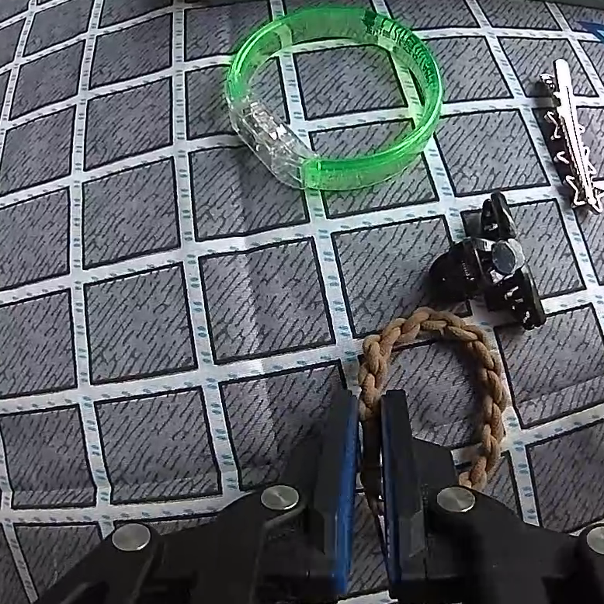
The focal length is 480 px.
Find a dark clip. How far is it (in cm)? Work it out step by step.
Location: (484, 264)
Endpoints: (434, 286), (525, 256)
Apparent size = sqrt((525 - 434)^2 + (286 - 256)^2) = 96 px
Actual size: about 3.2 cm
Depth = focal length * actual size / apparent size = 480 * 3.2 / 96 = 16.0 cm
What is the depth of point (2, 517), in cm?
12.4
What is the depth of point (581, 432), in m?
0.148
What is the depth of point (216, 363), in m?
0.147
